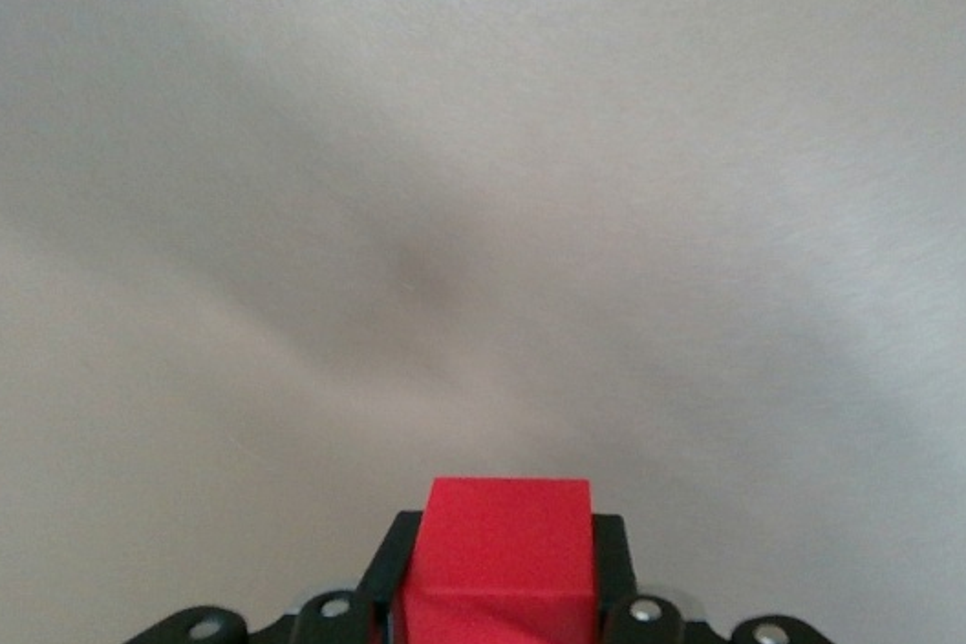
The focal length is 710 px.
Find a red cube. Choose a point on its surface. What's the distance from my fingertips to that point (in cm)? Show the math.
Where the fingertips would meet: at (507, 585), depth ≈ 16.4 cm
Red cube: at (502, 593), depth ≈ 12.3 cm
Ahead = object depth - fingertip depth = 12.3 - 16.4 = -4.1 cm
Right of the fingertips ≈ 0.2 cm
Down from the fingertips ≈ -1.4 cm
Distance = √(ahead² + right² + down²) = √((-4.1)² + 0.2² + (-1.4)²) = 4.3 cm
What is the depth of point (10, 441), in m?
0.236
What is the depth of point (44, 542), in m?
0.248
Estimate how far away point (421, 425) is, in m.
0.236
